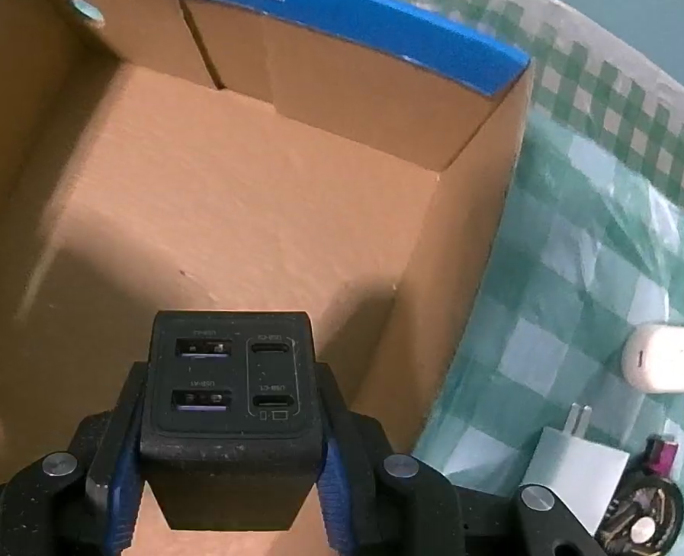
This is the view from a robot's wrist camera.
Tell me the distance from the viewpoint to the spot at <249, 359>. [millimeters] 99 millimeters
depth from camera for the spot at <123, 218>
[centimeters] 22.2 centimeters
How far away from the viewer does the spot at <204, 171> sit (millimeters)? 228 millimeters
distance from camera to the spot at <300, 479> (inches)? 3.6 inches
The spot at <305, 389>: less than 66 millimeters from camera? No
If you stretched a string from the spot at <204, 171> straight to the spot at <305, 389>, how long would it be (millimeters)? 165 millimeters
